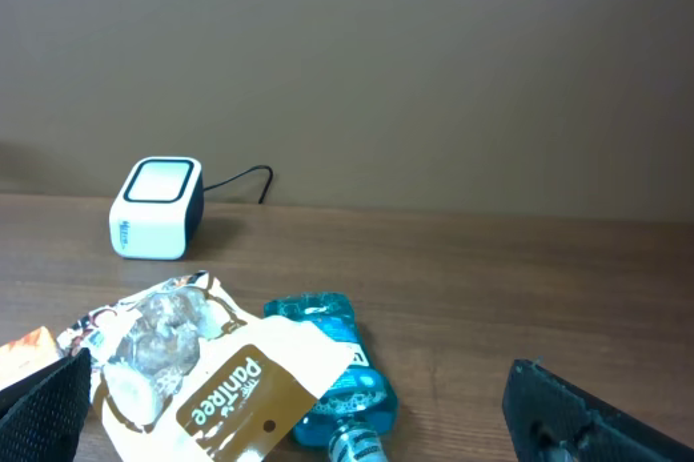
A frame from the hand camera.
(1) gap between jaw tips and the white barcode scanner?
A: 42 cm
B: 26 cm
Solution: A
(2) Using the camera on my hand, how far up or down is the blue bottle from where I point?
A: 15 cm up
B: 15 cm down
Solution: B
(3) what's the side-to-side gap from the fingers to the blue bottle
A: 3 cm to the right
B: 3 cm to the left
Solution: A
